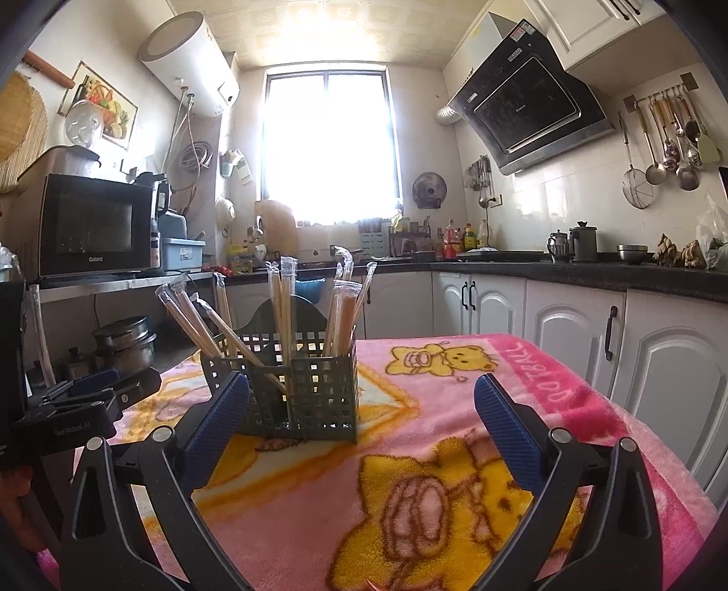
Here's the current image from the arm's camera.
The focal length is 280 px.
<question>The surface at column 533, row 192 is how far from the camera, in metres? Answer in a sentence.</question>
<answer>The surface at column 533, row 192 appears at a camera distance of 1.30 m.</answer>
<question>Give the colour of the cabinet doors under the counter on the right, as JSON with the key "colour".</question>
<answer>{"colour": "white"}</answer>
<question>Could you tell me how far apart the pink blanket at column 560, row 382 and the caddy at column 291, row 391 really are, in metres? Answer in a sentence.</question>
<answer>The caddy at column 291, row 391 lies at a distance from the pink blanket at column 560, row 382 of about 0.39 m.</answer>
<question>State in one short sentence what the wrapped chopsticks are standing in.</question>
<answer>The wrapped chopsticks are standing in a basket with a grid of holes.</answer>
<question>I need to know which of the caddy at column 291, row 391 and the pink blanket at column 560, row 382 is farther from the camera. Answer in a sentence.</question>
<answer>Of the caddy at column 291, row 391 and the pink blanket at column 560, row 382, the one sitting further away is the pink blanket.</answer>
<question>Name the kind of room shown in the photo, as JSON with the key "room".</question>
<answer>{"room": "kitchen"}</answer>
